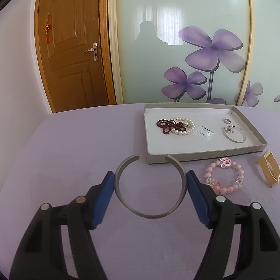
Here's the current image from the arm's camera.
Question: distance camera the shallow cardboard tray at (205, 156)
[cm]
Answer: 24.1 centimetres

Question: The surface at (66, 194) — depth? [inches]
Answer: 8.5 inches

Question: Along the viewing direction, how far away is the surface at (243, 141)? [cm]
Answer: 27.0 centimetres

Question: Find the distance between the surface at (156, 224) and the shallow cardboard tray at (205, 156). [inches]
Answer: 6.3 inches

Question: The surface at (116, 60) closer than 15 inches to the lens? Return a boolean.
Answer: false

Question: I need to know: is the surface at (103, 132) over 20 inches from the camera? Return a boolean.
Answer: false

